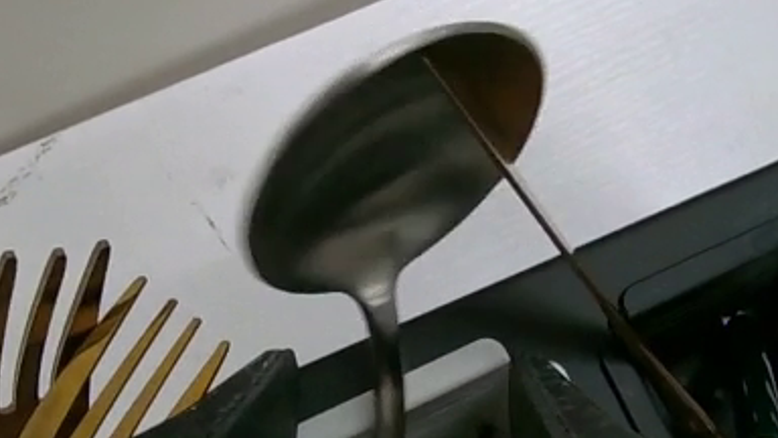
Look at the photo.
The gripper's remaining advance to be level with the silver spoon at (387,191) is 1.9 centimeters.
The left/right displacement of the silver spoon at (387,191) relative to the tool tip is 0.1 centimeters to the left.
